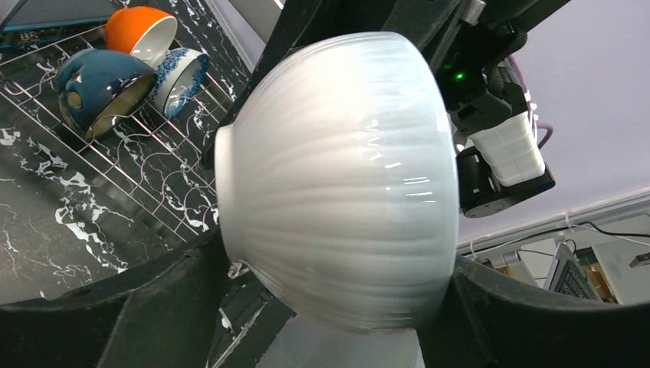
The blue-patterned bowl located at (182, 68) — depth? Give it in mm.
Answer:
466 millimeters
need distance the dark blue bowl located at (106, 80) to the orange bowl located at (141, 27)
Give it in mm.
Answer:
129 millimeters
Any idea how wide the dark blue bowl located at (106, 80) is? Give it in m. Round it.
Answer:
0.10 meters
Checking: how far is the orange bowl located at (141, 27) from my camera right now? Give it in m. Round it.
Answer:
0.44 meters
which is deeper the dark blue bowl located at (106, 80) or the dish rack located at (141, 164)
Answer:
the dish rack
